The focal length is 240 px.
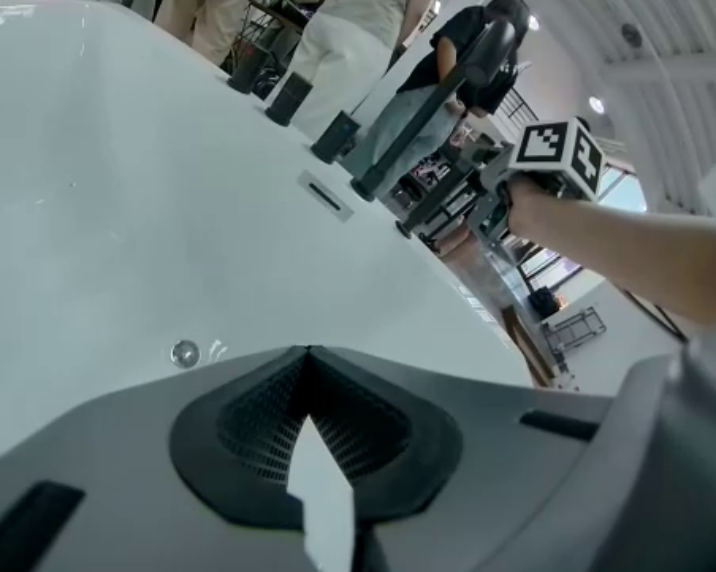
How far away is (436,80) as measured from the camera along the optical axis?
0.71 metres

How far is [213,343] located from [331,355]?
51.5cm

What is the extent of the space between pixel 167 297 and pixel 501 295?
3693mm

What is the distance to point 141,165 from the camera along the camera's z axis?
0.31 metres

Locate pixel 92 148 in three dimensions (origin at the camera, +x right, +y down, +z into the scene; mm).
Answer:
(-566, -274, 259)

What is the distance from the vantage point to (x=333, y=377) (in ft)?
0.32

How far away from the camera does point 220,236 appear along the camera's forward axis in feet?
1.30

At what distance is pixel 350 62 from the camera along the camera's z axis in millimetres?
576

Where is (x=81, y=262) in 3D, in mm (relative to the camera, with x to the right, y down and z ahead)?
(-563, -15, 296)

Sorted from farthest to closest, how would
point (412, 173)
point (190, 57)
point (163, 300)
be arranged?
point (412, 173) > point (163, 300) > point (190, 57)

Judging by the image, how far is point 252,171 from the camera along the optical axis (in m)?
0.34

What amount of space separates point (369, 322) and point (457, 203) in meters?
2.48

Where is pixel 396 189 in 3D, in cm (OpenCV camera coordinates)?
(44.9, -102.3, 247.6)

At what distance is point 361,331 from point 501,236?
1.056 feet

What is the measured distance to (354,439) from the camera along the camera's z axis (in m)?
0.09

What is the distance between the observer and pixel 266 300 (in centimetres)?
46.9

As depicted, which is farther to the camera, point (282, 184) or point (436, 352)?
point (436, 352)

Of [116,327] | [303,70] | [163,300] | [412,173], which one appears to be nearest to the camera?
[116,327]

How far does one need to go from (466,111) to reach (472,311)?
2.958 ft

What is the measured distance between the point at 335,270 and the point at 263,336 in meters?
0.23

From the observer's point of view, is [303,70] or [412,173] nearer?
[303,70]

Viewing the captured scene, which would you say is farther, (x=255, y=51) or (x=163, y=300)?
(x=163, y=300)

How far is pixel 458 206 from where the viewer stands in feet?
8.18
